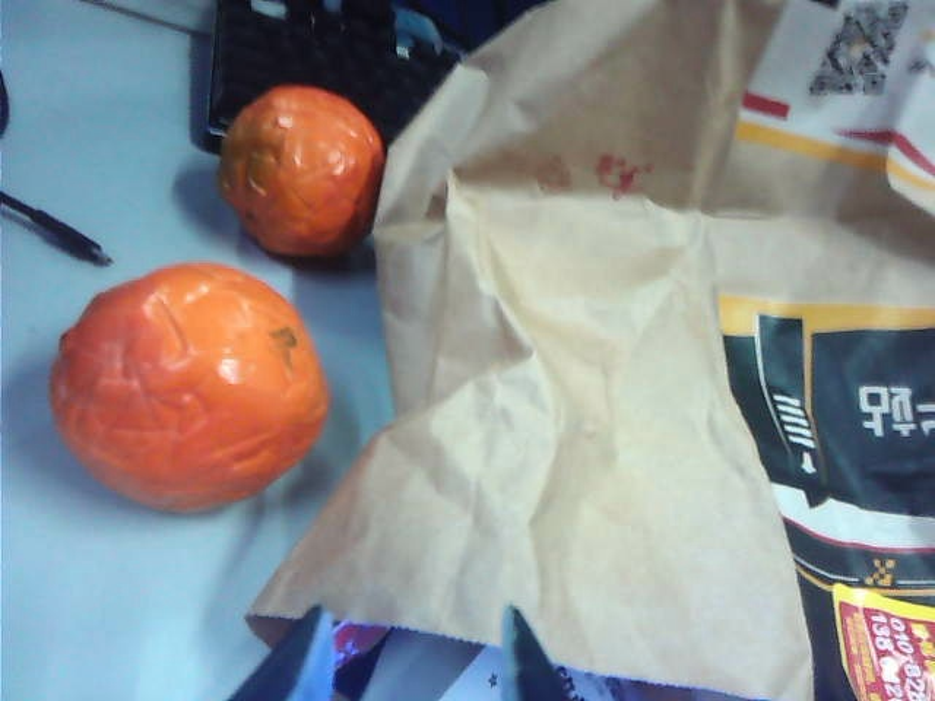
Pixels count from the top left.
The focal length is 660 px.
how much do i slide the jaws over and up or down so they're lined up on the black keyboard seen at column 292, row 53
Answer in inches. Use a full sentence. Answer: The lateral and vertical move bringing the gripper in line with the black keyboard seen at column 292, row 53 is 4 inches left and 2 inches up.
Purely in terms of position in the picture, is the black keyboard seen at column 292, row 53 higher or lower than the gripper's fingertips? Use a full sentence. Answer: In the picture, the black keyboard seen at column 292, row 53 appears higher than the gripper's fingertips.
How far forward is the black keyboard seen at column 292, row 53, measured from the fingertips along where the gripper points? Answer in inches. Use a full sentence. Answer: Along where the gripper points, the separation between its tips and the black keyboard seen at column 292, row 53 is 14 inches.
